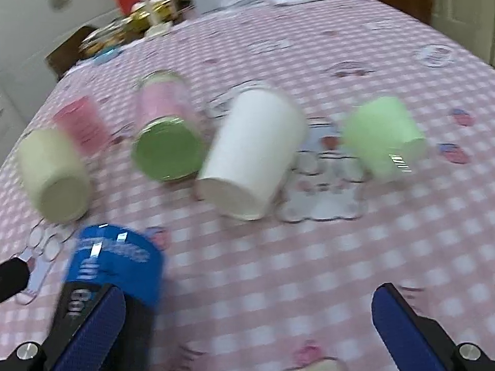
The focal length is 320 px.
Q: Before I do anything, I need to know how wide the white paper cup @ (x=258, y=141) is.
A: Roughly 6.0 cm
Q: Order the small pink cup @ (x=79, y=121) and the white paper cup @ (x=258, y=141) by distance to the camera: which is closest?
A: The white paper cup
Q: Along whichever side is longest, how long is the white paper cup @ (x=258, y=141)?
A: Roughly 10.5 cm
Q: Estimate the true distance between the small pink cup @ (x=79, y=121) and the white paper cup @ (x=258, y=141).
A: Roughly 25.2 cm
